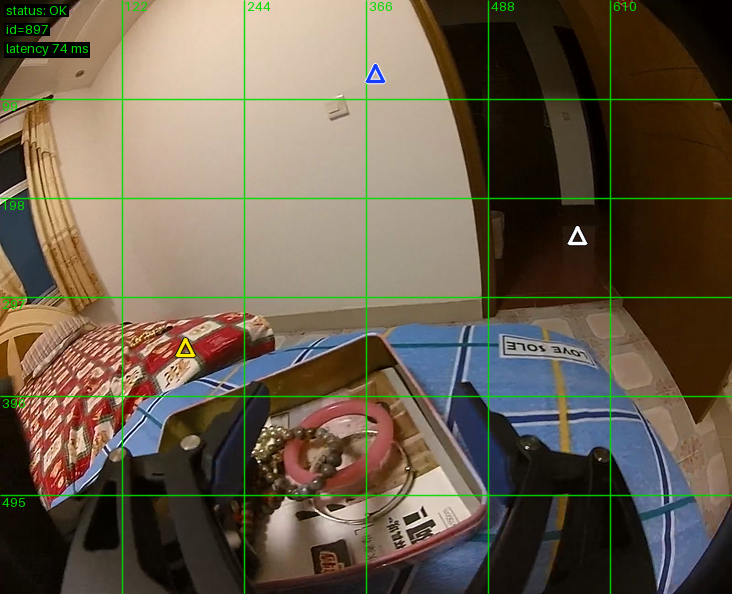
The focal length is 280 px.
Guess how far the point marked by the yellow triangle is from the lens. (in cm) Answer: 44.3 centimetres
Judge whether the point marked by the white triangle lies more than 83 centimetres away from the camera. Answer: yes
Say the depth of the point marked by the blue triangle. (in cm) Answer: 80.9 centimetres
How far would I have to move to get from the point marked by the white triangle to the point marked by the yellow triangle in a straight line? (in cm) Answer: 269.9 centimetres
